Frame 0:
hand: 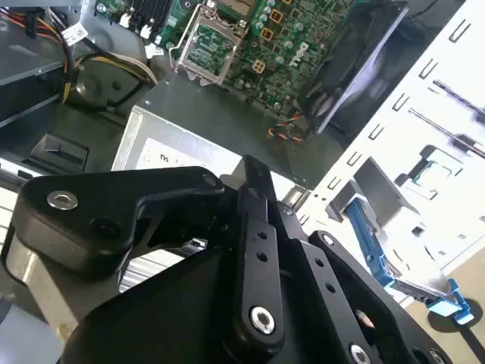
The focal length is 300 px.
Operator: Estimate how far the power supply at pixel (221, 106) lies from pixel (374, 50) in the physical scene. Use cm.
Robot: approx. 14.7 centimetres
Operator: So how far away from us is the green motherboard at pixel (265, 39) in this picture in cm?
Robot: approx. 30.3 centimetres
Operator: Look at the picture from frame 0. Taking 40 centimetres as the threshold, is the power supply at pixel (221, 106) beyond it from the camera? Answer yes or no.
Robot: no
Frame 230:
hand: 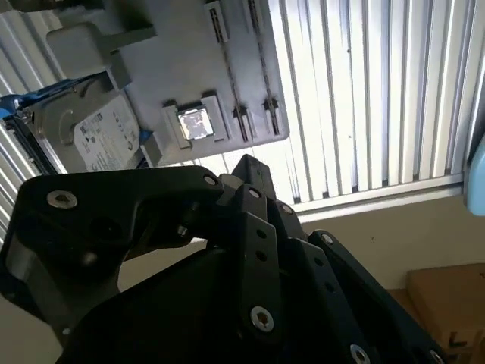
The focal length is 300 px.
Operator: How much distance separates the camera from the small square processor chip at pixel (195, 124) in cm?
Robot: approx. 33.9 centimetres
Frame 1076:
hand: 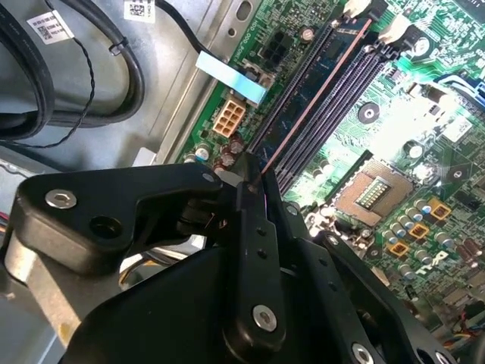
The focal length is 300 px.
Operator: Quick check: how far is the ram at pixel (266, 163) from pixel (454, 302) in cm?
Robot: approx. 20.5 centimetres
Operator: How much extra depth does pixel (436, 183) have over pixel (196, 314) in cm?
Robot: approx. 12.5 centimetres
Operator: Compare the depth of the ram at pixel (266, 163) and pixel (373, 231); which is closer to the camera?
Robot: the ram at pixel (266, 163)
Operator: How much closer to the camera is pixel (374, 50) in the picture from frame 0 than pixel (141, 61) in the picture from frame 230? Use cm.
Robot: 13.4 centimetres
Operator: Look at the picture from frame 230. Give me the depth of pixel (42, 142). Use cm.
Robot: approx. 21.0 centimetres
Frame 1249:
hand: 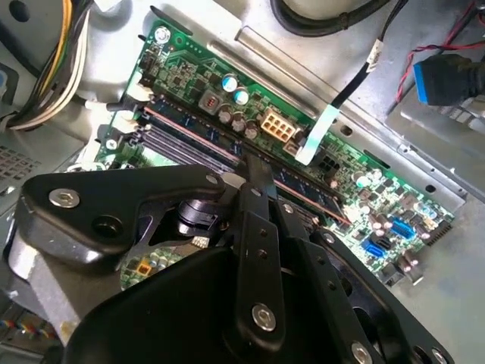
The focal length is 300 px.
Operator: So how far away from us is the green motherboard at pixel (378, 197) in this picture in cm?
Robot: approx. 21.4 centimetres
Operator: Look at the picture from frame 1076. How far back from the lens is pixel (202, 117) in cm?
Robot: approx. 16.7 centimetres
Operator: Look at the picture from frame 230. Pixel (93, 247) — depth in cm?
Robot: approx. 6.5 centimetres
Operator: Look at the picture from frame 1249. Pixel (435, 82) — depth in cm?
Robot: approx. 14.5 centimetres
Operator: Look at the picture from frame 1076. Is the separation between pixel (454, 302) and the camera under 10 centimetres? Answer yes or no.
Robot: no
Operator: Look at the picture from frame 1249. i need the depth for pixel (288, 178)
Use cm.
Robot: approx. 18.0 centimetres
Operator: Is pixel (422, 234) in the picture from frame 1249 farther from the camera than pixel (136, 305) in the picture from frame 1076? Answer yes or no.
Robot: yes
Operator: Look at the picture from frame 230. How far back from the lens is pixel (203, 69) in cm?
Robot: approx. 31.9 centimetres
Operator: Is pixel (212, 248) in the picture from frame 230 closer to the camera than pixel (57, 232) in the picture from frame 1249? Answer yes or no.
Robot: no
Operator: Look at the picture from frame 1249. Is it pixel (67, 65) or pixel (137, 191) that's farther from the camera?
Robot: pixel (67, 65)
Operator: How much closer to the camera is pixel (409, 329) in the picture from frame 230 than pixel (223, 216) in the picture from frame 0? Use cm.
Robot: 2.8 centimetres
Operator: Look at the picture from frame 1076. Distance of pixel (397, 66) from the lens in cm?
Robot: approx. 15.5 centimetres
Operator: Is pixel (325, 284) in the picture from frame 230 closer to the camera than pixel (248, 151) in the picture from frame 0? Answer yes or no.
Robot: yes
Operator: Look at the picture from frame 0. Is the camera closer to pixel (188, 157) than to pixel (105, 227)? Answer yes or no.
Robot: no
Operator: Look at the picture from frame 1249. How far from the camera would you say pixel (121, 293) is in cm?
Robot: approx. 6.3 centimetres
